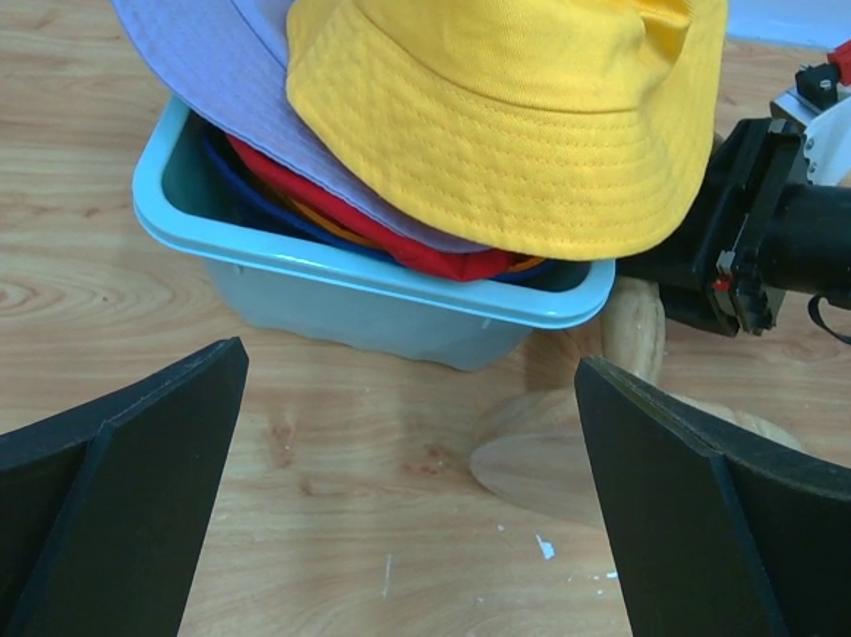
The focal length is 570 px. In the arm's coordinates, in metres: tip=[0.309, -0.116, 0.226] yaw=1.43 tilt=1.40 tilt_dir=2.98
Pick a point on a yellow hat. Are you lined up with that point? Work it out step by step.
Yellow hat: at (516, 87)
Going straight down, the gripper lands at: (363, 505)
Gap right in the image ≈ 0.030 m
Gap up in the image ≈ 0.090 m
Image right, in the arm's axes = (cos(yaw), sin(yaw)) = (cos(1.43), sin(1.43)) = (0.140, 0.990)
Image up, in the arm's axes = (-sin(yaw), cos(yaw)) = (-0.990, 0.140)
Move = gap right × image right + gap up × image up = 0.030 × (0.140, 0.990) + 0.090 × (-0.990, 0.140) = (-0.085, 0.042) m
New position = tip + move = (0.309, -0.116) + (-0.085, 0.042) = (0.224, -0.074) m
Length of the move = √((-0.085)² + 0.042²) = 0.095 m
Lined up (within 0.02 m)? 0.095 ≥ 0.02, so no
